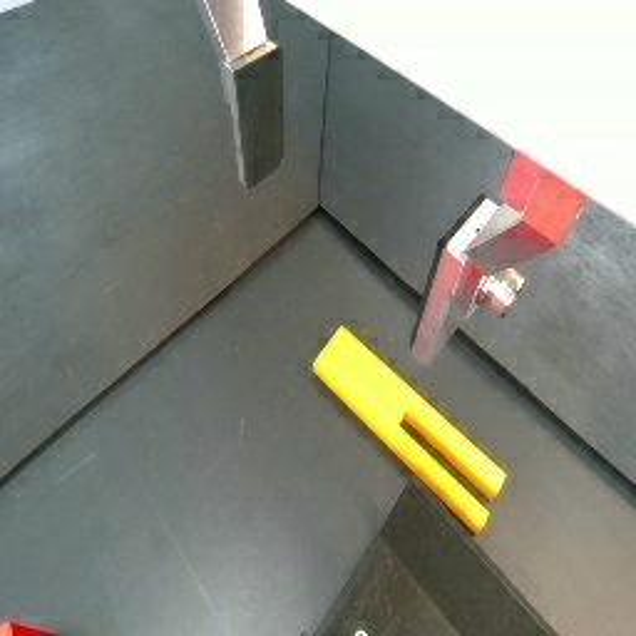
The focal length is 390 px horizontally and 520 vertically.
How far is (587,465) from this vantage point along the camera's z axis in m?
0.290

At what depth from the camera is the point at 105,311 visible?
30.8 centimetres

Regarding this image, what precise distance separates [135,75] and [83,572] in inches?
11.00

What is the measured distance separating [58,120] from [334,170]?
0.241m

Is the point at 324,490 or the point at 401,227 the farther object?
the point at 401,227

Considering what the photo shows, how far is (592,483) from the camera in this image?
28.4cm

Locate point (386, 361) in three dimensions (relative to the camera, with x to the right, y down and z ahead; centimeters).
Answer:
(6.5, 2.6, 33.2)

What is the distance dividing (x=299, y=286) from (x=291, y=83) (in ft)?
0.505

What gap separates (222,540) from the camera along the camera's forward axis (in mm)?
266

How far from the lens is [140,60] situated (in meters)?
0.312

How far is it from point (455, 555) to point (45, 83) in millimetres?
370

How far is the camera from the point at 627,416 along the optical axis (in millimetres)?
277

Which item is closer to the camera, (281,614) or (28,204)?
(281,614)

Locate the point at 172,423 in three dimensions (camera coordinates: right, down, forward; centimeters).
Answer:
(-10.8, 6.1, 30.5)

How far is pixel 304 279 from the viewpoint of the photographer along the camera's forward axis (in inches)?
14.75

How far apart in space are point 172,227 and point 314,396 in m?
0.162

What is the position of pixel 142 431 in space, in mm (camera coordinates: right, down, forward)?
(-131, 65, 302)

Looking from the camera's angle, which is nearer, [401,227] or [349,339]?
[349,339]

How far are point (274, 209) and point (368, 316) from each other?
122 mm

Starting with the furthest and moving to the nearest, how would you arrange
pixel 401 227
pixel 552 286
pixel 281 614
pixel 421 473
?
pixel 401 227
pixel 552 286
pixel 421 473
pixel 281 614

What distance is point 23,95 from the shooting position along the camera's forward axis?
0.900 ft

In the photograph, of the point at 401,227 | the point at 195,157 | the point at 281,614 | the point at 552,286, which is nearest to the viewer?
the point at 281,614

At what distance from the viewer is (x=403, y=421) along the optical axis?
308 millimetres
